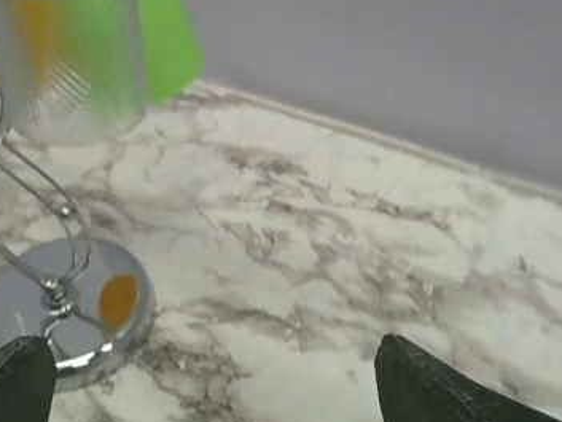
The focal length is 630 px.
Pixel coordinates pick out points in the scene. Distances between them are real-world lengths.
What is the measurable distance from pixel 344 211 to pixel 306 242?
52 millimetres

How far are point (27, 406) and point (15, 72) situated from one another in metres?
0.20

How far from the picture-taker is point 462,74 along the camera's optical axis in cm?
56.9

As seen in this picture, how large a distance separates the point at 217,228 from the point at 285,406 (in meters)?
0.19

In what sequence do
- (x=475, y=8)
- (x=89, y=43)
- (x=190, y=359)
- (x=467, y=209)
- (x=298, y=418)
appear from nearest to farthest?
(x=89, y=43)
(x=298, y=418)
(x=190, y=359)
(x=475, y=8)
(x=467, y=209)

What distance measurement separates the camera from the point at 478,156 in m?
0.61

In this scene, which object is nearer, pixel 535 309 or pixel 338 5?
pixel 535 309

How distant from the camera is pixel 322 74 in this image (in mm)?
651

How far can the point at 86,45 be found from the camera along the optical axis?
0.911 feet

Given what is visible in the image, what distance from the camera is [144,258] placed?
0.55 meters

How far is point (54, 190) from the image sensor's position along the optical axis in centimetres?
61.5

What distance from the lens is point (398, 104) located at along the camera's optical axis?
62.7cm

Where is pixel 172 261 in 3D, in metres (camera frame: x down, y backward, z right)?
(0.045, -0.540, -0.095)

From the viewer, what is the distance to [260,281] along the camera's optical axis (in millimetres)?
521

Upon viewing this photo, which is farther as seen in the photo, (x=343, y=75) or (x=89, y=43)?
(x=343, y=75)

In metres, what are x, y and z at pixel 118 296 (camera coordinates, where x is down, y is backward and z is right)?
(0.069, -0.490, -0.130)

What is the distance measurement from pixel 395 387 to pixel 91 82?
0.21 meters

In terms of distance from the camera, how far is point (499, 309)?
490mm

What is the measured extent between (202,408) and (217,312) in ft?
0.28

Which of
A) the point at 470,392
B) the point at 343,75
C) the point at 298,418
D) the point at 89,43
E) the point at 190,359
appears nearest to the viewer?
the point at 470,392

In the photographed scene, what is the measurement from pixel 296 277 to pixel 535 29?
0.27 m

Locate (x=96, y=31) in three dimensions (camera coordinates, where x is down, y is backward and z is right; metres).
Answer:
(-0.079, -0.277, -0.081)

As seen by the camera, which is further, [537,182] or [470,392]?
[537,182]
